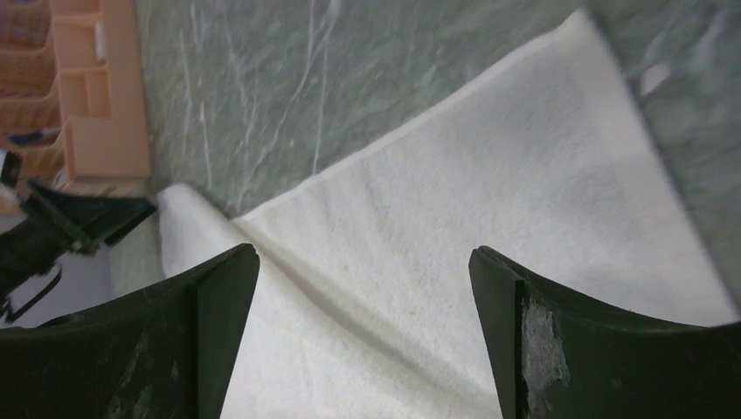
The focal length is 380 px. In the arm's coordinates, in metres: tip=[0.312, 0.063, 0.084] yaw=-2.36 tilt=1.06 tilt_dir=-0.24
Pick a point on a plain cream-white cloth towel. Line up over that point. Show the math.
Plain cream-white cloth towel: at (521, 172)
Where the gripper would land: (463, 239)
Offset right in the picture ≈ 0.031 m
Offset up in the picture ≈ 0.035 m
Picture right, in the arm's axes = (cos(yaw), sin(yaw)) = (cos(-2.36), sin(-2.36)) = (-0.710, -0.704)
Picture up, in the arm's axes = (-sin(yaw), cos(yaw)) = (0.704, -0.710)
Move = offset right × picture right + offset up × picture up = 0.031 × (-0.710, -0.704) + 0.035 × (0.704, -0.710) = (0.003, -0.047) m
Target = tip + move = (0.312, 0.063) + (0.003, -0.047) = (0.315, 0.016) m
Distance to move = √(0.003² + (-0.047)²) = 0.047 m
Lined up before moving (within 0.02 m)? 0.047 ≥ 0.02, so no
